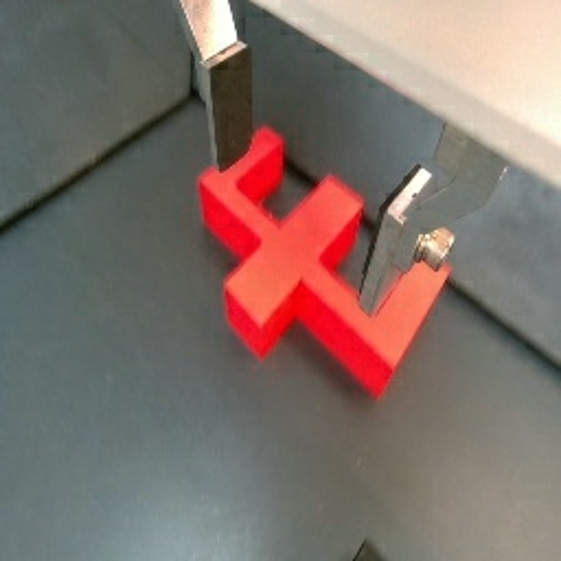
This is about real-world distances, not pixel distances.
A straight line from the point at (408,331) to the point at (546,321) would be 98 millimeters long.
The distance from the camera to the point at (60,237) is 247 millimeters.
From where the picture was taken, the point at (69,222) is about 254 millimeters away.
